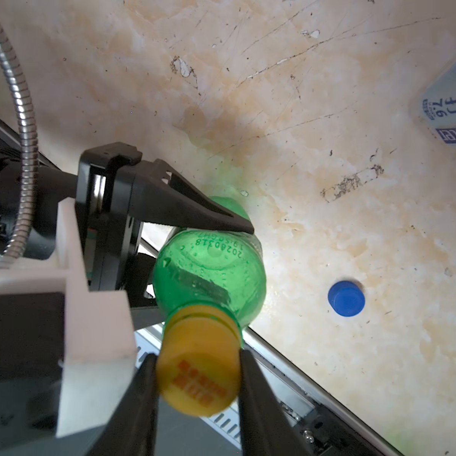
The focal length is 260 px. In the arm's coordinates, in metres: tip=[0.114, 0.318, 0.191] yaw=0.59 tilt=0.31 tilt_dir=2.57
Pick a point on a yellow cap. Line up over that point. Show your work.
Yellow cap: at (197, 365)
Going straight down, the gripper lands at: (200, 370)
Offset right in the image ~ 0.000 m
Offset up in the image ~ 0.012 m
Image right, in the arm's axes = (cos(yaw), sin(yaw)) = (cos(0.59), sin(0.59)) = (0.831, 0.556)
Image up, in the arm's axes = (-sin(yaw), cos(yaw)) = (-0.556, 0.831)
Move = offset right * image right + offset up * image up = 0.000 * (0.831, 0.556) + 0.012 * (-0.556, 0.831) = (-0.007, 0.010) m
Goal = tip + move = (0.114, 0.318) + (-0.007, 0.010) = (0.107, 0.328) m
Distance to move = sqrt((-0.007)**2 + 0.010**2) = 0.012 m
Lined up to begin with (within 0.02 m)? 0.012 < 0.02, so yes
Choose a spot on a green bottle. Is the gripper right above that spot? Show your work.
Green bottle: at (210, 281)
Going straight down, the gripper lands at: (200, 370)
Offset right in the image ~ 0.000 m
Offset up in the image ~ 0.019 m
Image right, in the arm's axes = (cos(yaw), sin(yaw)) = (cos(0.59), sin(0.59)) = (0.831, 0.556)
Image up, in the arm's axes = (-sin(yaw), cos(yaw)) = (-0.556, 0.831)
Move = offset right * image right + offset up * image up = 0.000 * (0.831, 0.556) + 0.019 * (-0.556, 0.831) = (-0.011, 0.016) m
Goal = tip + move = (0.114, 0.318) + (-0.011, 0.016) = (0.103, 0.334) m
Distance to move = sqrt((-0.011)**2 + 0.016**2) = 0.019 m
Lined up (within 0.02 m)? 0.019 < 0.02, so yes
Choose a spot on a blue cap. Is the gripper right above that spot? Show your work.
Blue cap: at (347, 300)
Going straight down, the gripper lands at: (200, 370)
Offset right in the image ~ 0.127 m
Offset up in the image ~ -0.050 m (measured in the arm's xy plane; from this camera angle, the point appears above the landing spot)
Image right, in the arm's axes = (cos(yaw), sin(yaw)) = (cos(0.59), sin(0.59)) = (0.831, 0.556)
Image up, in the arm's axes = (-sin(yaw), cos(yaw)) = (-0.556, 0.831)
Move = offset right * image right + offset up * image up = 0.127 * (0.831, 0.556) + (-0.050) * (-0.556, 0.831) = (0.133, 0.029) m
Goal = tip + move = (0.114, 0.318) + (0.133, 0.029) = (0.247, 0.347) m
Distance to move = sqrt(0.133**2 + 0.029**2) = 0.136 m
Lined up (within 0.02 m)? 0.136 >= 0.02, so no
